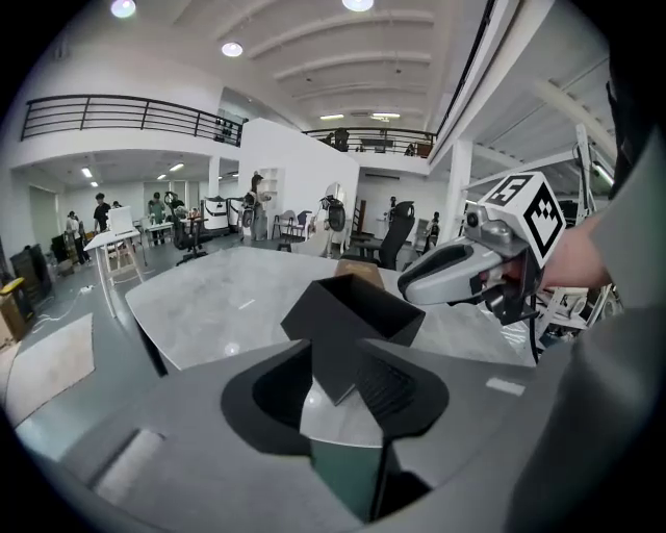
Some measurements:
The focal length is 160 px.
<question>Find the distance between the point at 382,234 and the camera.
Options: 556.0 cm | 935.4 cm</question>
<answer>556.0 cm</answer>
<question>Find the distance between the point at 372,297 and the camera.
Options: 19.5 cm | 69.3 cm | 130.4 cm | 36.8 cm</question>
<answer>36.8 cm</answer>
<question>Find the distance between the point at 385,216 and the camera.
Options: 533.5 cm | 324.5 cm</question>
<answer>533.5 cm</answer>
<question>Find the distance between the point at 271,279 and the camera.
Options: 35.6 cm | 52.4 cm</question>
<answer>52.4 cm</answer>
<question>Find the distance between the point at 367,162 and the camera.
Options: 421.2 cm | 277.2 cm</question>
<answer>421.2 cm</answer>
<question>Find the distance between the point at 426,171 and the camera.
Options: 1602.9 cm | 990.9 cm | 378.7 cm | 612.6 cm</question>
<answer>378.7 cm</answer>
